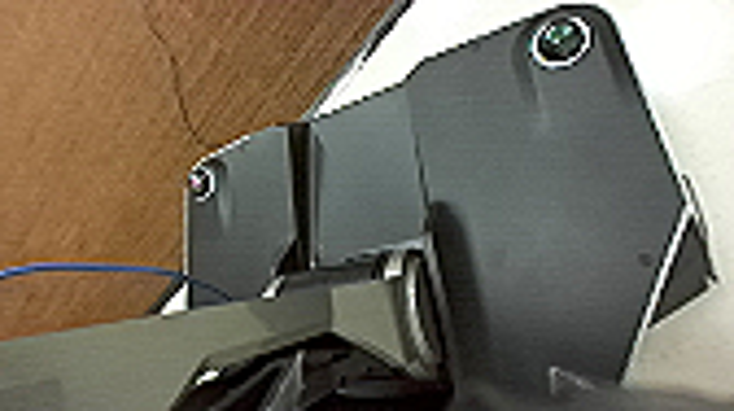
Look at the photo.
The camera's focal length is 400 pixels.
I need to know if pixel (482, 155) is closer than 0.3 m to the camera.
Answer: No.
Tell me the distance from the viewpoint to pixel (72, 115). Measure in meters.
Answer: Around 1.145 m.
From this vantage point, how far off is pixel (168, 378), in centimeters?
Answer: Somewhere near 18.2 cm.
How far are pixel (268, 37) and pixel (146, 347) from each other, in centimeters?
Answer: I'd say 97.2 cm.
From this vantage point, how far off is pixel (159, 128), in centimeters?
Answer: Estimated at 111.6 cm.
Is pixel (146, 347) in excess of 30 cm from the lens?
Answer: No.
